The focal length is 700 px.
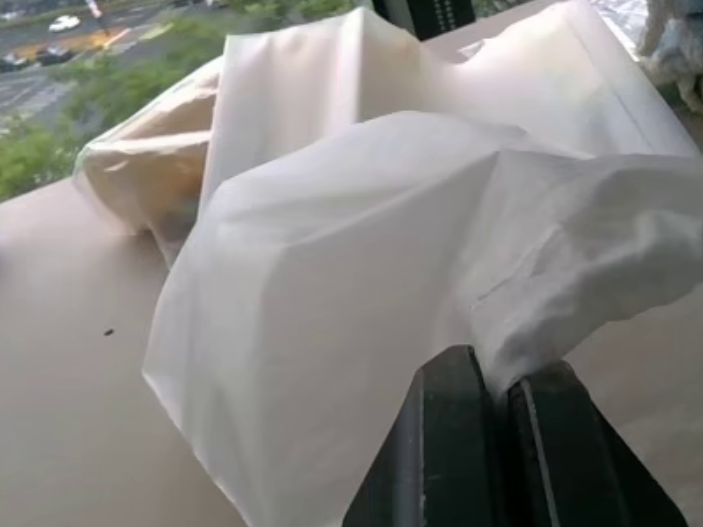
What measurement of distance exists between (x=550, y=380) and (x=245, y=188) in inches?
5.51

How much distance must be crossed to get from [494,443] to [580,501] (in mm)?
10

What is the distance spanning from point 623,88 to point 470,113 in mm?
77

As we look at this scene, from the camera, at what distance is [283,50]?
37.9cm

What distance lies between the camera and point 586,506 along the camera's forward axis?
0.06 meters

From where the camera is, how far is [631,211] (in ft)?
0.27

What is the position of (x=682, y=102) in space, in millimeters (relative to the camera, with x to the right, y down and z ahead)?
(161, -78, 325)

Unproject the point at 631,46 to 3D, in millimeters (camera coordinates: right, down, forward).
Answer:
(145, -112, 352)

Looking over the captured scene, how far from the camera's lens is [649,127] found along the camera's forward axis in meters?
0.30

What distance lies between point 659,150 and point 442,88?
13.2 cm

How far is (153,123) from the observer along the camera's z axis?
39.0 cm

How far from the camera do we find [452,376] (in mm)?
74

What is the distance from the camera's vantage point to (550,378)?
0.07 meters

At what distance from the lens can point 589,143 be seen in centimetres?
31.4

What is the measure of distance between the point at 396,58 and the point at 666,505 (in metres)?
0.34

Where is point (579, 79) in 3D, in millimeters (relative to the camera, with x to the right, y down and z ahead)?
(118, -95, 352)

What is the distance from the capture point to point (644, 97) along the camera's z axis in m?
0.32
